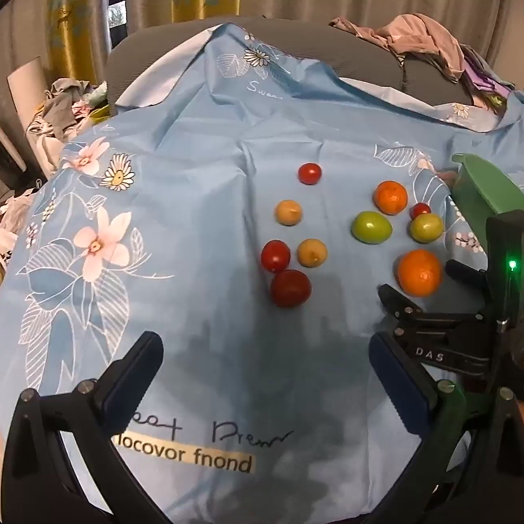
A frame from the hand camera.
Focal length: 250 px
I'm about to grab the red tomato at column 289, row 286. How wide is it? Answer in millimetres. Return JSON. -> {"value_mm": 32}
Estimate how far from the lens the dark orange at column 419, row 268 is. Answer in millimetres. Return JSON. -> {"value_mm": 193}
